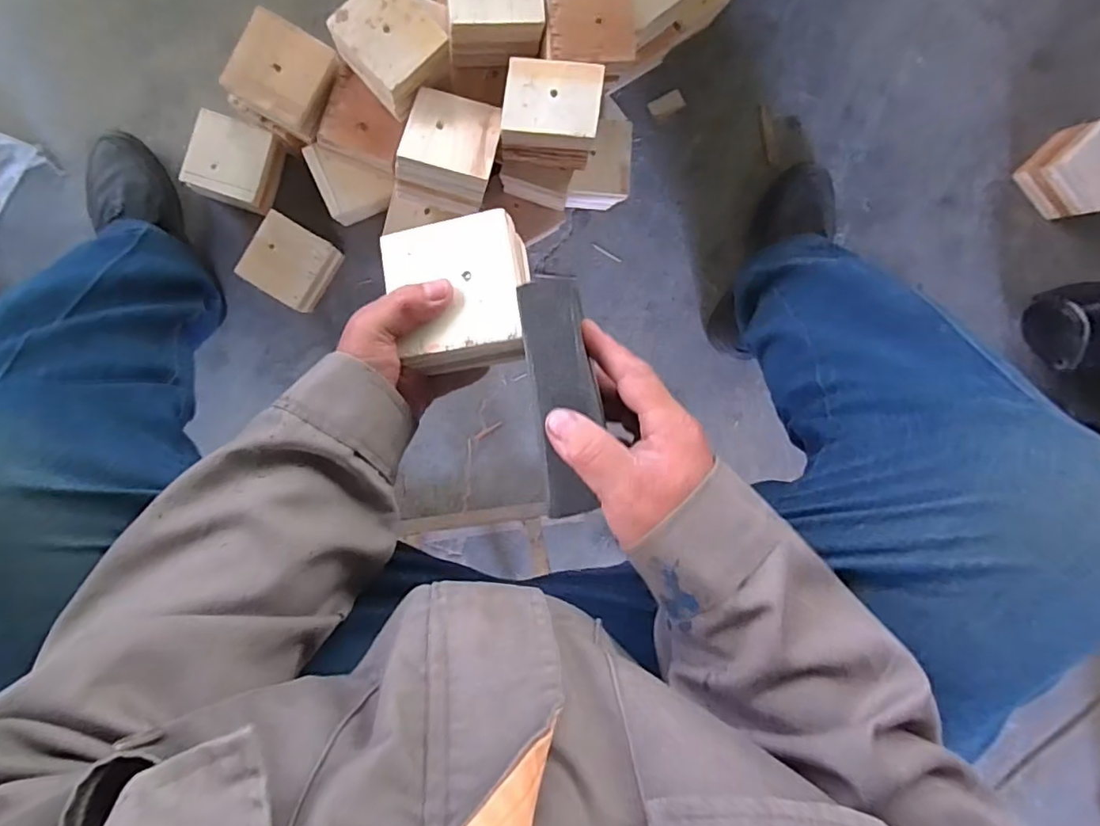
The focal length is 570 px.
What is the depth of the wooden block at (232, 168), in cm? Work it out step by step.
Edges: (186, 148), (280, 179)
Real size: about 12.7 cm
Size in pixels = sqrt((280 - 186)^2 + (179 - 148)^2) = 99 px
Distance from the camera = focal length * real size / size in pixels = 570 * 12.7 / 99 = 73.1 cm
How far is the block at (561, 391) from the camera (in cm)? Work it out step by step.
Edges: (549, 276), (583, 514)
Real size: about 14.5 cm
Size in pixels = sqrt((583 - 549)^2 + (514 - 276)^2) = 240 px
Distance from the camera = focal length * real size / size in pixels = 570 * 14.5 / 240 = 34.4 cm
